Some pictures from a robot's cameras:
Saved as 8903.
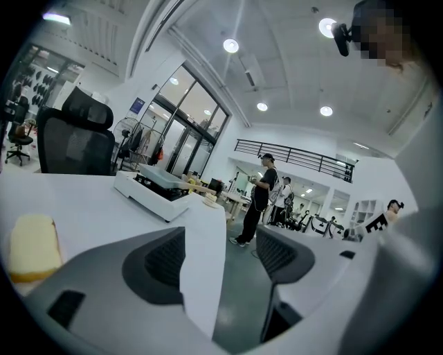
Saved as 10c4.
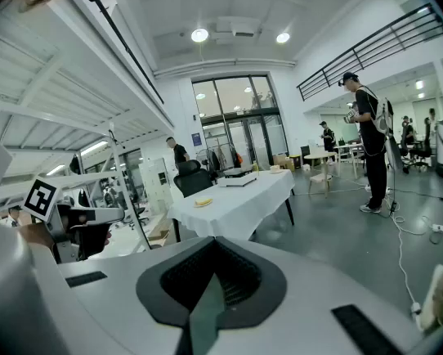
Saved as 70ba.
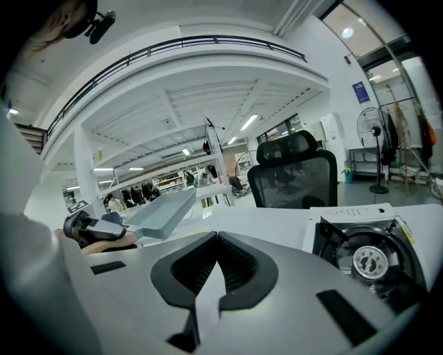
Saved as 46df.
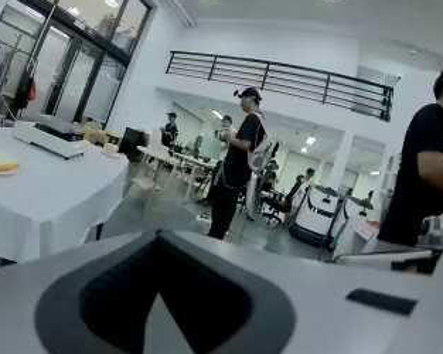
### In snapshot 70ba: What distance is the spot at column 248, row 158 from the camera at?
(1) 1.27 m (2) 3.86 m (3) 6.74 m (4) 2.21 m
(2)

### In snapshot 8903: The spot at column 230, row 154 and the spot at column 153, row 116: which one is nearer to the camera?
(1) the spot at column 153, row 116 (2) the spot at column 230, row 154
(1)

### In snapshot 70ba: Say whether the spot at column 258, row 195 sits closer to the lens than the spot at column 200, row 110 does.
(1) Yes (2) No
(1)

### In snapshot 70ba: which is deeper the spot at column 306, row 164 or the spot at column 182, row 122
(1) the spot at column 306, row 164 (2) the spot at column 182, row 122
(2)

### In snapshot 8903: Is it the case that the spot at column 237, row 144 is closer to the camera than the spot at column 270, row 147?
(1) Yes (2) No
(2)

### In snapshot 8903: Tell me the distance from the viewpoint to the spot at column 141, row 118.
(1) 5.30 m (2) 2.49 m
(2)

